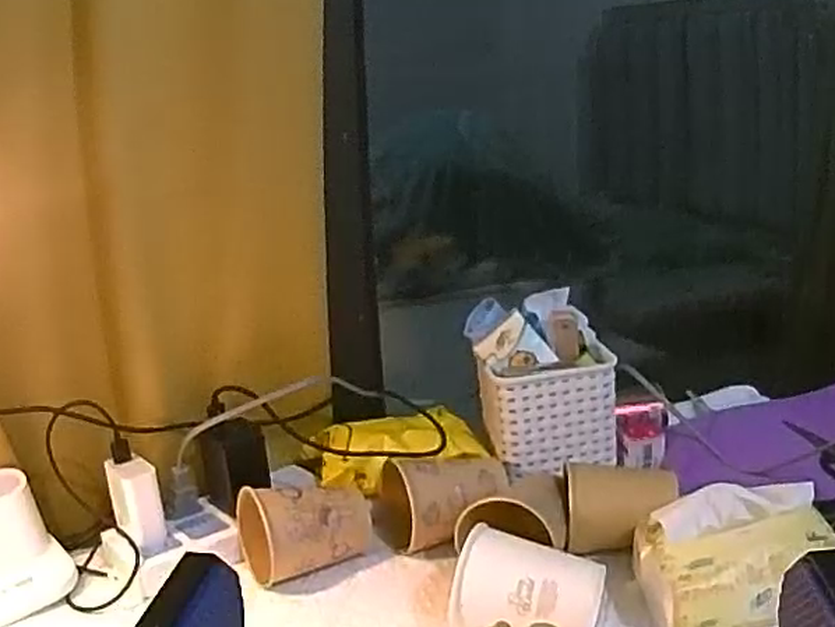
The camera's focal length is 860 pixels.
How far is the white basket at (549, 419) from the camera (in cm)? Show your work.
Actual size ≈ 10.2 cm
Edges: (484, 418), (613, 414)
Size in the image = √((613 - 484)² + (418 - 414)²) = 129 px
Depth = focal length × actual size / size in the image = 860 × 10.2 / 129 = 68.0 cm
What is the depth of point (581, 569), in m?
0.50
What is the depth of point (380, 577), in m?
0.60
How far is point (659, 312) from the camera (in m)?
1.07
